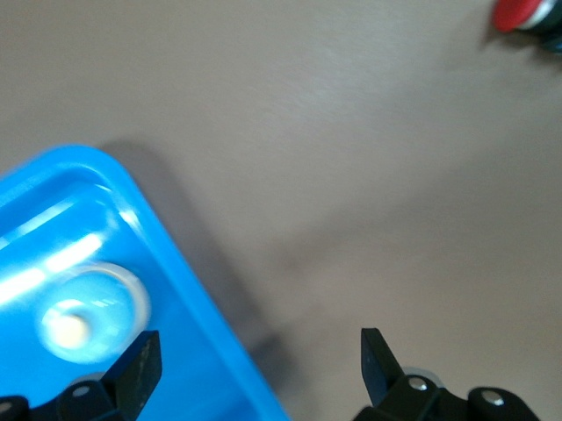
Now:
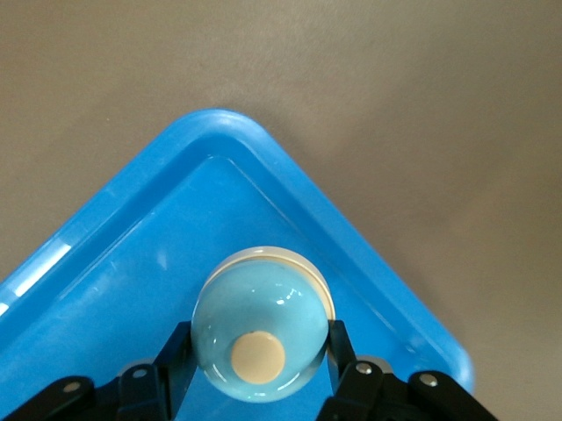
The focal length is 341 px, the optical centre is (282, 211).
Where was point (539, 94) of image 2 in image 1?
[438, 188]
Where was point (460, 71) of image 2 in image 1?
[355, 151]
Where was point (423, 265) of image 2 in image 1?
[286, 329]
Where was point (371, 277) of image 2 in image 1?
[203, 328]
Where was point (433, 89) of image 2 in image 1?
[323, 163]
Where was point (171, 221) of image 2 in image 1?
[51, 234]
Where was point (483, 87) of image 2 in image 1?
[377, 170]
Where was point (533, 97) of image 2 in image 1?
[431, 190]
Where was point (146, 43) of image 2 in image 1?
[62, 80]
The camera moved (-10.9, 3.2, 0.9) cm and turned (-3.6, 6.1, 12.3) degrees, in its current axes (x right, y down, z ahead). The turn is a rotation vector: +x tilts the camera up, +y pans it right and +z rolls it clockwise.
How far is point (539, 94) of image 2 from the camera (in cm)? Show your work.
Same point in image 1: (438, 188)
Lens distortion: small
Corrected for the turn = (438, 188) rotated by (3.6, -6.1, -12.3) degrees = (387, 140)
Shift in x = 387 - 539 = -152 px
Pixels from centre = 387 - 282 = 105 px
Depth = (focal length · move right - pixels from centre · move ahead) / shift = (341 · (-10.9) - 105 · 0.9) / (-152) = (-3716.9 - 94.5) / (-152) = -3811.4 / (-152) = 25.1 cm
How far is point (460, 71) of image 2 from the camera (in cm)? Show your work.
Same point in image 1: (355, 151)
Lens distortion: small
Corrected for the turn = (355, 151) rotated by (3.6, -6.1, -12.3) degrees = (302, 119)
Shift in x = 302 - 460 = -158 px
Pixels from centre = 302 - 282 = 20 px
Depth = (focal length · move right - pixels from centre · move ahead) / shift = (341 · (-10.9) - 20 · 0.9) / (-158) = (-3716.9 - 18) / (-158) = -3734.9 / (-158) = 23.6 cm
